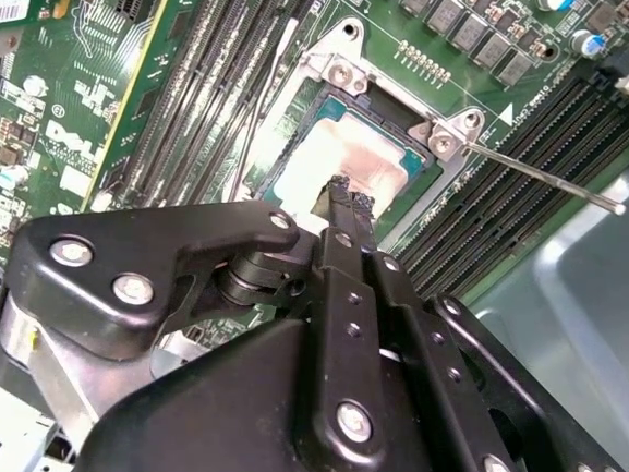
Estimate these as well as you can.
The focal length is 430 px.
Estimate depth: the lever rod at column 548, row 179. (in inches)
Maybe 5 inches.
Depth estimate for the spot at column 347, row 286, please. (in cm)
Its depth is about 10 centimeters.
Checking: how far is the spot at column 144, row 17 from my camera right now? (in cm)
Its depth is about 15 centimeters.
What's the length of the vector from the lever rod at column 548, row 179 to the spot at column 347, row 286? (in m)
Estimated: 0.07 meters.
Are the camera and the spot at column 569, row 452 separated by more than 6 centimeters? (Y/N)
Y
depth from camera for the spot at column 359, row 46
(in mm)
152 millimeters.
